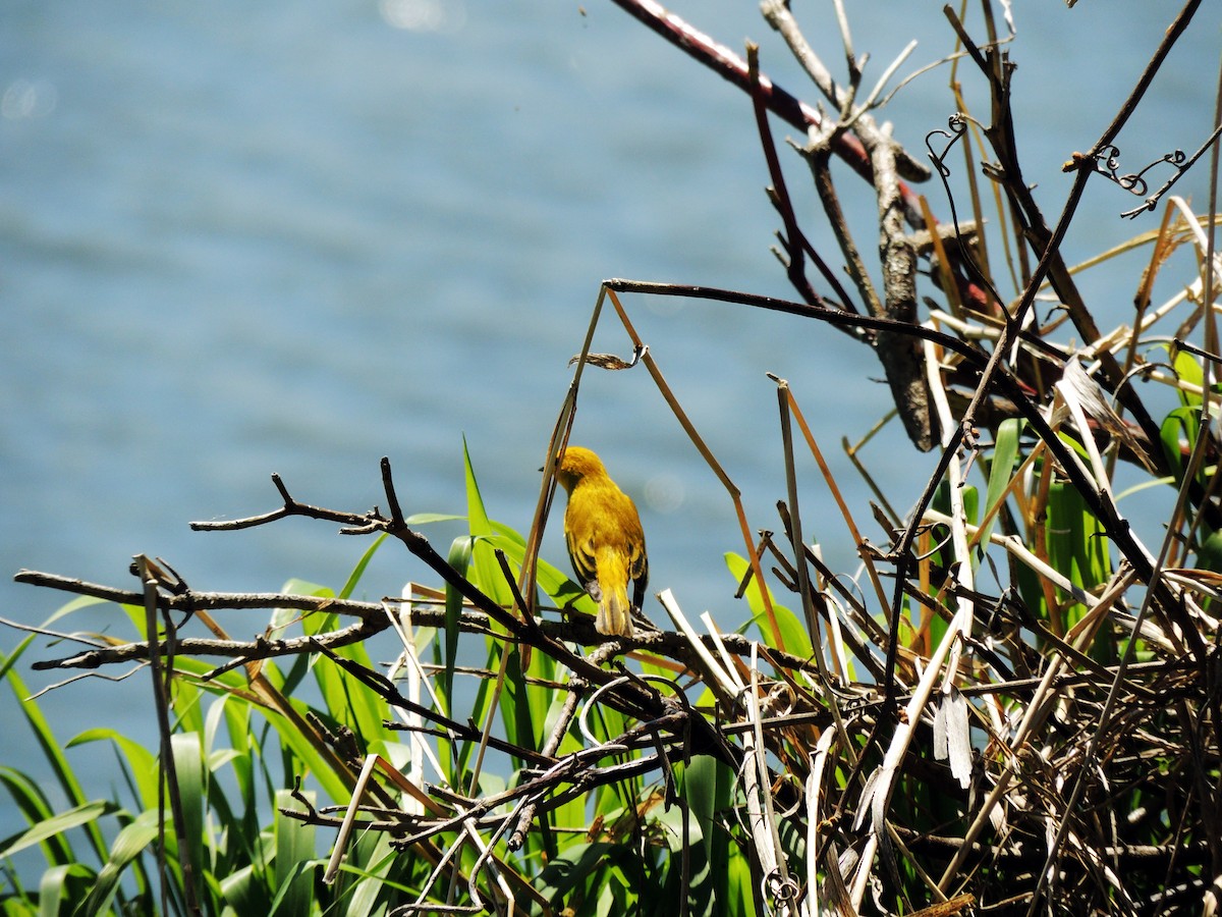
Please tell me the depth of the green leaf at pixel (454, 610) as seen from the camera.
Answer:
102.4 cm
